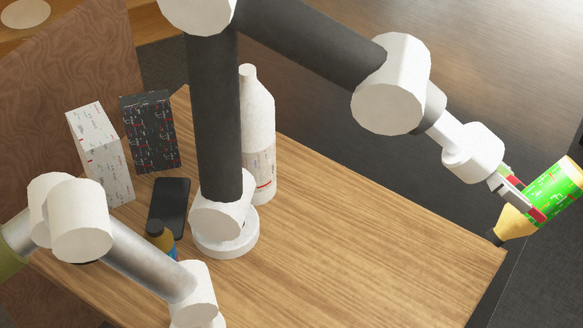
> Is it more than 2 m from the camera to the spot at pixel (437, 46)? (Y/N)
N
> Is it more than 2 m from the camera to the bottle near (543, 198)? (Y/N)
N
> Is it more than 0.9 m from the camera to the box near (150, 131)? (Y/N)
Y
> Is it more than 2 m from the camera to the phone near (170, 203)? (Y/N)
N
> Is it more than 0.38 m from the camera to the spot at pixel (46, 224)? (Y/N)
Y
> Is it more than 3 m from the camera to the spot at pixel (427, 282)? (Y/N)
N
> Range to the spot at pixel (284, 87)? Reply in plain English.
About 1.65 m.
